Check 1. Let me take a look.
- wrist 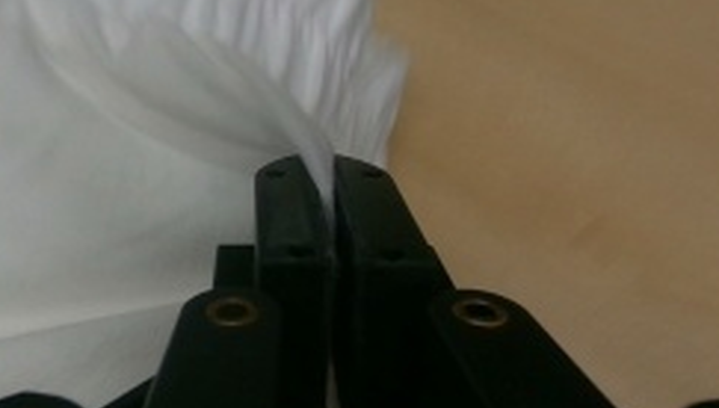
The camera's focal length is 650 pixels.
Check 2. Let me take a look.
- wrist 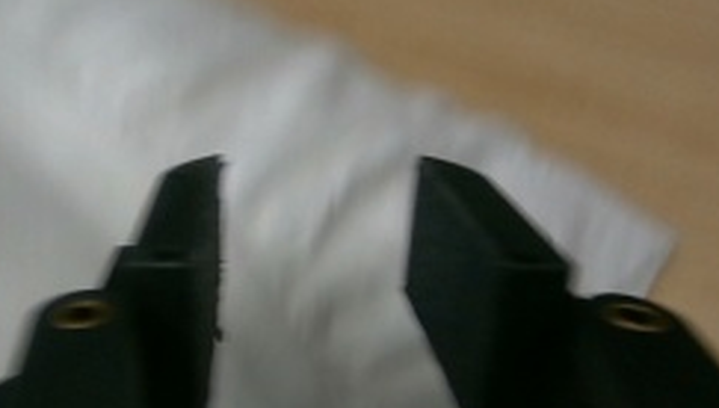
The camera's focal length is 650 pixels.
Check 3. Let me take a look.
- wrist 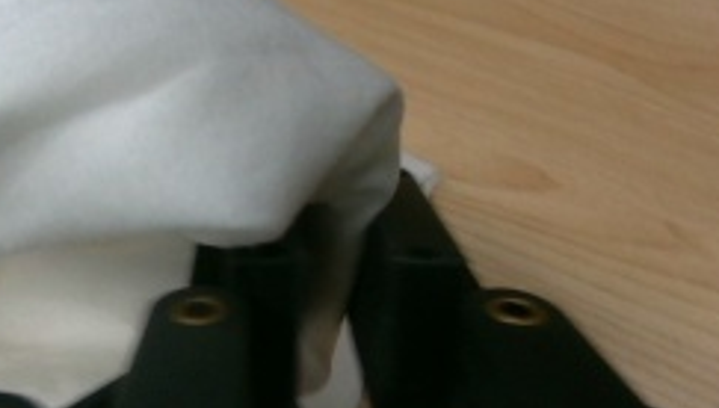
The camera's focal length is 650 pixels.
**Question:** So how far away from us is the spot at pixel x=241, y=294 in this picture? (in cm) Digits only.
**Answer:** 7.5

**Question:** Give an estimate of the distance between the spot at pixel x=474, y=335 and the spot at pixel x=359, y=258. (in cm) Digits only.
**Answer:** 2.5

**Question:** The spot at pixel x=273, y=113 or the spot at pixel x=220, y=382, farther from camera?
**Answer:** spot at pixel x=273, y=113

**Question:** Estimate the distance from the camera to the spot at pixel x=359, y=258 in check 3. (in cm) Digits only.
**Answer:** 9.2

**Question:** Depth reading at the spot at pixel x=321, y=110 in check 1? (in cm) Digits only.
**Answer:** 16.1

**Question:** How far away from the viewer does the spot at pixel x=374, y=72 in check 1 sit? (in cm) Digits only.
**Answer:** 17.2

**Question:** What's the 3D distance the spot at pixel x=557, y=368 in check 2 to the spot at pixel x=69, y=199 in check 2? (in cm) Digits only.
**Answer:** 21.3

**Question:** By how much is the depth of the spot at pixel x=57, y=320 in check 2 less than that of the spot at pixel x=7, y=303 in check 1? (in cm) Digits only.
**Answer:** 4.5

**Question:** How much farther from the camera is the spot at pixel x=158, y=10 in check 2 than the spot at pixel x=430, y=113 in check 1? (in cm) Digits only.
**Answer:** 15.0

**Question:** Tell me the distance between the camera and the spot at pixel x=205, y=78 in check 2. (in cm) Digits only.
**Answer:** 29.2

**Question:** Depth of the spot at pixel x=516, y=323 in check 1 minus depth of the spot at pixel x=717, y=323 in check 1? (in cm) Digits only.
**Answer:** -10.1

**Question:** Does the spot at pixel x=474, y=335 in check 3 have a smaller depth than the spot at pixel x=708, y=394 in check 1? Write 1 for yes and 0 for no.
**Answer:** 1

